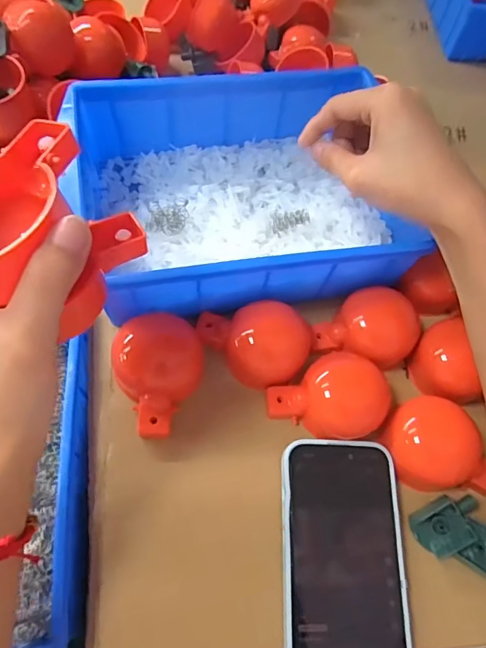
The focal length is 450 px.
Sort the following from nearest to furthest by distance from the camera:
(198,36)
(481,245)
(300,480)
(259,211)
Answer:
(481,245)
(300,480)
(259,211)
(198,36)

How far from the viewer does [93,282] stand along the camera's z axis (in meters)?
0.219

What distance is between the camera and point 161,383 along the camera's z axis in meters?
0.305

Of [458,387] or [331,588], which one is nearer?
[331,588]

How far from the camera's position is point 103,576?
271mm

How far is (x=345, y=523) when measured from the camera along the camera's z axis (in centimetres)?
29.0

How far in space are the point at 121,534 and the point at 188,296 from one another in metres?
0.157

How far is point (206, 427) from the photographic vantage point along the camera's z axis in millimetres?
314

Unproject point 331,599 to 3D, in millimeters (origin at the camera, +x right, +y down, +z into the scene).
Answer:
(53, 166, 272)

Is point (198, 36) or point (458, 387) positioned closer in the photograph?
point (458, 387)

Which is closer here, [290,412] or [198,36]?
[290,412]

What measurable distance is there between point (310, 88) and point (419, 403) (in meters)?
0.265

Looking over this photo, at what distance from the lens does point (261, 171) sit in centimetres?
39.0

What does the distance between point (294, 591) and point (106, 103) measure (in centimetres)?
36.8

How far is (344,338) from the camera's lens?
334mm

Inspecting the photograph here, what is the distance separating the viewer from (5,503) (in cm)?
20.2

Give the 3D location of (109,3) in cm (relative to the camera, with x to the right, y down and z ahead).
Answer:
(-16.8, -40.2, 56.6)

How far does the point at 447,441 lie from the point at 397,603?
0.340 ft

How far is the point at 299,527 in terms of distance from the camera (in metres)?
0.285

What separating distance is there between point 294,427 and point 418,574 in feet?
0.399

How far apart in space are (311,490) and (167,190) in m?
0.257

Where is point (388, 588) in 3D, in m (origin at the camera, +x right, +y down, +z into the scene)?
(0.089, 0.162, 0.276)

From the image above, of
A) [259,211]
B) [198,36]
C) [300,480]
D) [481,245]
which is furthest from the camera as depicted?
[198,36]
